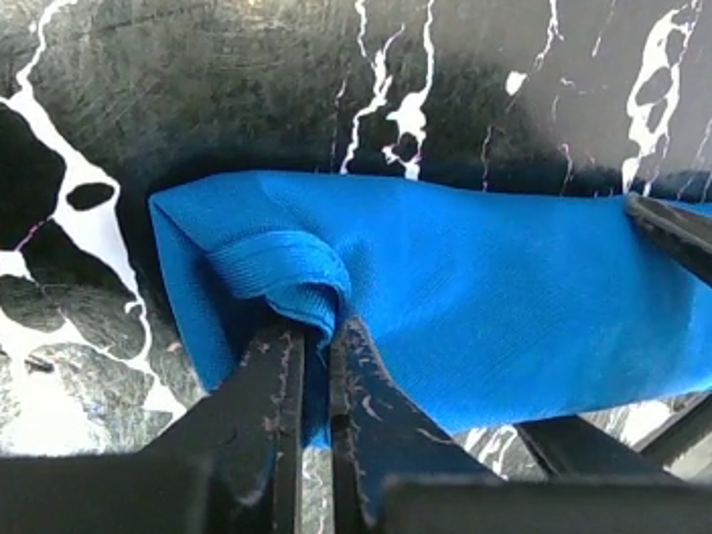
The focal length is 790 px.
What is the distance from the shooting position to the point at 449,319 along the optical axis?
6.50 inches

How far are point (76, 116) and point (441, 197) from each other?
0.256 ft

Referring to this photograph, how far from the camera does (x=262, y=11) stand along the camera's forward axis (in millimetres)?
123

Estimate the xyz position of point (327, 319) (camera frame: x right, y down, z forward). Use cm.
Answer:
(-0.5, 0.9, 13.1)

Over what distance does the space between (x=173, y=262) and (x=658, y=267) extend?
137mm

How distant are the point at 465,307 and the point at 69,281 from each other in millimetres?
80

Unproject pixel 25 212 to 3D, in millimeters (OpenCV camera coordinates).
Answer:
(-48, -8, 114)

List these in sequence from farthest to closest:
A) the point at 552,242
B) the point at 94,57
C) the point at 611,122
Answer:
the point at 611,122 > the point at 552,242 > the point at 94,57

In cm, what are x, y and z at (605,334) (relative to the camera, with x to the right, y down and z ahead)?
(6.1, 1.6, 19.7)

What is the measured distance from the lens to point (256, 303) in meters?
0.13

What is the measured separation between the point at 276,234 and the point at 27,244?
38 millimetres

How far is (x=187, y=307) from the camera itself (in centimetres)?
13.1

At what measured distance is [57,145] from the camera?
0.367ft

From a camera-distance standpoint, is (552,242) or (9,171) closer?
(9,171)

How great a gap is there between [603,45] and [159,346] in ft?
0.41

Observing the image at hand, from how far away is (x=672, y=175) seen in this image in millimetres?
248

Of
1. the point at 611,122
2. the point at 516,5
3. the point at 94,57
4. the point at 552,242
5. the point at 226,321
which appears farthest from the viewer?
the point at 611,122

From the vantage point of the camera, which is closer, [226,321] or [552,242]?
[226,321]

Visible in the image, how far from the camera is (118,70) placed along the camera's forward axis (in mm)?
112

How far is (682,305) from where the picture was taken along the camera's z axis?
0.22 m

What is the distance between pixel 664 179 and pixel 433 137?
11.3cm

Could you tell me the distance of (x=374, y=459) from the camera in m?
0.08

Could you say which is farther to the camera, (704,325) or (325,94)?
(704,325)
